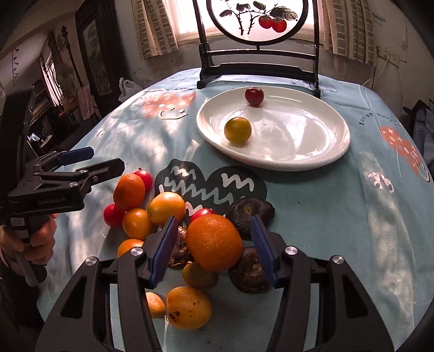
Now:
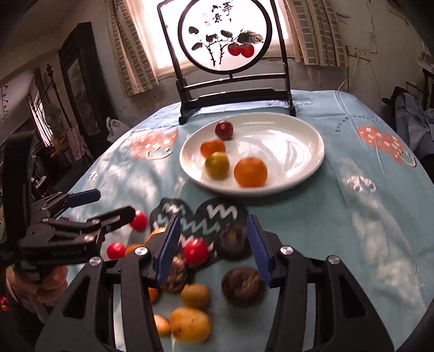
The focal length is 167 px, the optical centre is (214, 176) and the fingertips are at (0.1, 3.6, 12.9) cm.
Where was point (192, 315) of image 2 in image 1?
[193, 298]
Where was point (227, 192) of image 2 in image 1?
[246, 159]
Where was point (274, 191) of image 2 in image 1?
[298, 169]
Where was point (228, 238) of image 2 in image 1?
[244, 212]
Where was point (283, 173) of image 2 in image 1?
[306, 152]
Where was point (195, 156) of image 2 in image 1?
[213, 120]
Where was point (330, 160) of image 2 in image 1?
[354, 151]
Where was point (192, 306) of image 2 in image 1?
[194, 287]
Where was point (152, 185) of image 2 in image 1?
[161, 145]
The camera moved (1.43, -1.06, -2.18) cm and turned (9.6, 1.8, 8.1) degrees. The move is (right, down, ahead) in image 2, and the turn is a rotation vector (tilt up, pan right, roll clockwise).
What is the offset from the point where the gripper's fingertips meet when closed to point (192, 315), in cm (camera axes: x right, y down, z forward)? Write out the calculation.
Same point in image 1: (193, 298)
Lens distortion: too large to triangulate
Estimated depth ≈ 10.3 cm
Right of the camera ≈ -1.9 cm
Down from the camera ≈ 11.7 cm
From the fingertips = (right, down, depth) - fingertips = (-1.9, 11.7, 10.3) - (0.1, 3.6, 12.9) = (-2.0, 8.1, -2.6) cm
Between the fingers? no
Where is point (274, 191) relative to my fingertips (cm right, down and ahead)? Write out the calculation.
Same point in image 1: (298, 169)
Lens distortion: too large to triangulate
Estimated depth ≈ 18.8 cm
Right of the camera ≈ 7.0 cm
Down from the camera ≈ 1.7 cm
From the fingertips = (right, down, depth) - fingertips = (7.0, 1.7, 18.8) - (0.1, 3.6, 12.9) = (6.9, -1.9, 5.9) cm
Between the fingers? no
